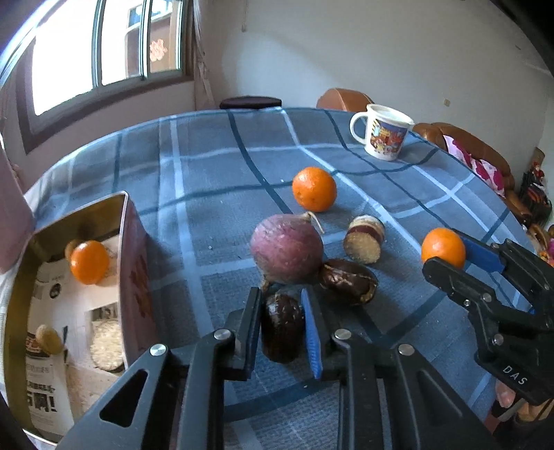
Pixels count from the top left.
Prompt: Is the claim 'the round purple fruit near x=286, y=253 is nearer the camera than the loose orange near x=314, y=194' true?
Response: yes

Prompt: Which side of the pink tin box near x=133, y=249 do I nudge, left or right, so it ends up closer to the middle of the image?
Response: left

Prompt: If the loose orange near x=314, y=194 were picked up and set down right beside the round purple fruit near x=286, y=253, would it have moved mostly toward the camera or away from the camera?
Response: toward the camera

